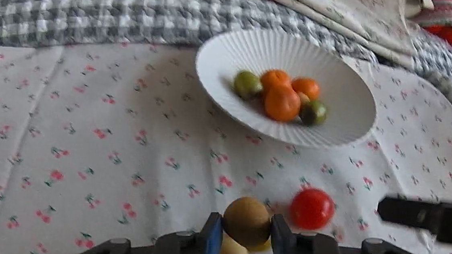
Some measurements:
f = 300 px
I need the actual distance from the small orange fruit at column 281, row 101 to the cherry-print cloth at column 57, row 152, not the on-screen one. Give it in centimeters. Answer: 22.4 centimeters
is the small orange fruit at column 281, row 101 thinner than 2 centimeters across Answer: No
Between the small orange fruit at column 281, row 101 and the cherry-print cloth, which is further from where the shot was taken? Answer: The small orange fruit
